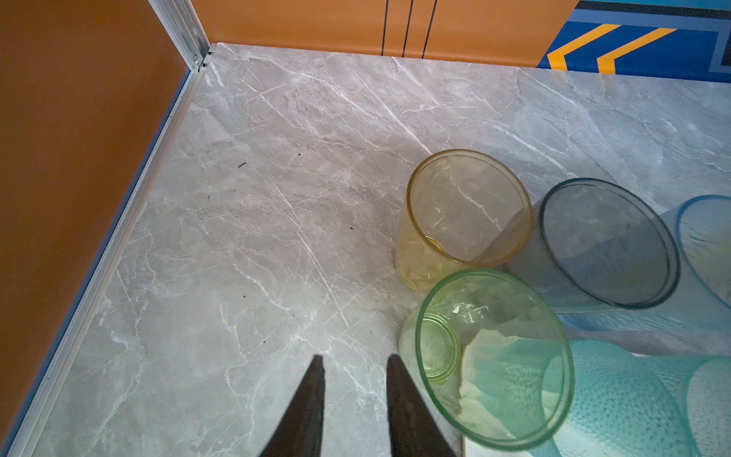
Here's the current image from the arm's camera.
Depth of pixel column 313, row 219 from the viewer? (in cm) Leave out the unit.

32

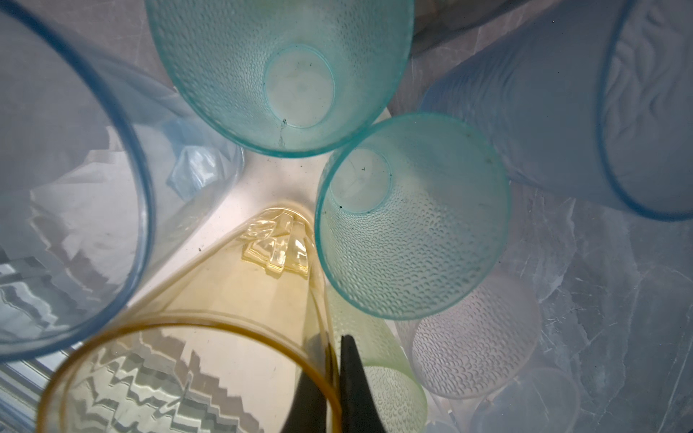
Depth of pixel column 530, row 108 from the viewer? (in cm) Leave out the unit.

9

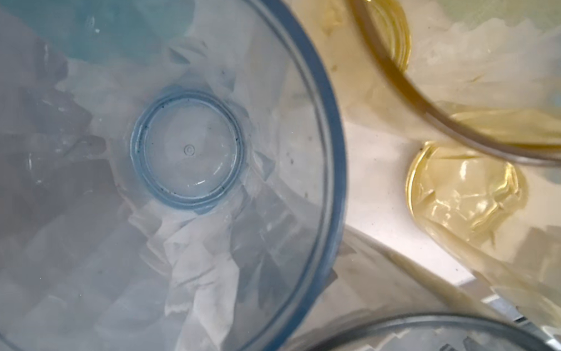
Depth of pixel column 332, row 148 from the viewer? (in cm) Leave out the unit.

7

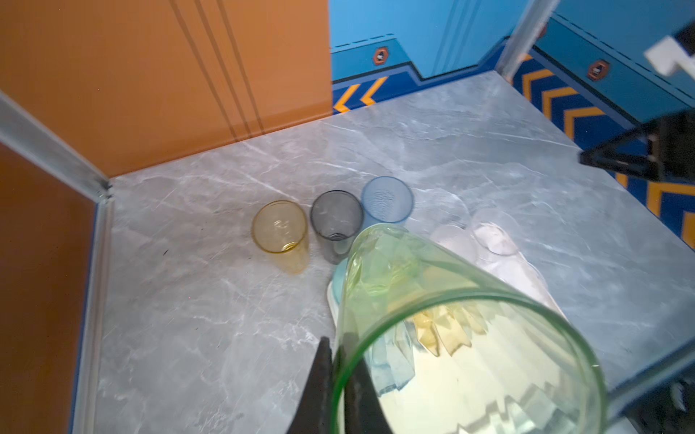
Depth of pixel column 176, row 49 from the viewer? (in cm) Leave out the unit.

46

